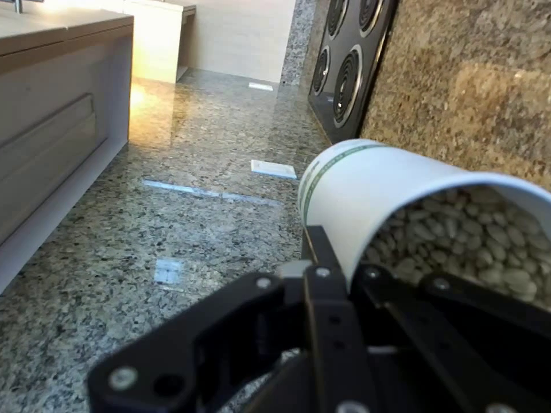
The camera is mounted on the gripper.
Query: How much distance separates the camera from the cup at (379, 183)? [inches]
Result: 5.8 inches or so.
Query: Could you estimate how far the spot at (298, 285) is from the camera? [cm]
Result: It's about 13.0 centimetres away.
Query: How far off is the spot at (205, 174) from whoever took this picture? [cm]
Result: Roughly 89.6 centimetres.
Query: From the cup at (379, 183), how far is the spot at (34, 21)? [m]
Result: Around 0.618 metres, point to point.
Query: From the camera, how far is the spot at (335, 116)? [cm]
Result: About 121.0 centimetres.
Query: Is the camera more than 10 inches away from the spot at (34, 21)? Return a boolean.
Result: True
